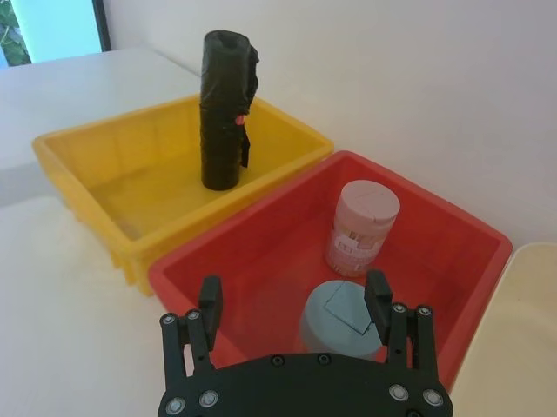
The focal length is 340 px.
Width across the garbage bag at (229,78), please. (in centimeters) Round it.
Roughly 5 cm
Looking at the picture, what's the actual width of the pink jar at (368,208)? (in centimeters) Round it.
Roughly 4 cm
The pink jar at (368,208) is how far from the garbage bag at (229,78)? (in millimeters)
Roughly 164 mm
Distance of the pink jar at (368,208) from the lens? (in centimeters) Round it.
Roughly 27 cm
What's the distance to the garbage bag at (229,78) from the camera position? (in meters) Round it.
Roughly 0.30 m
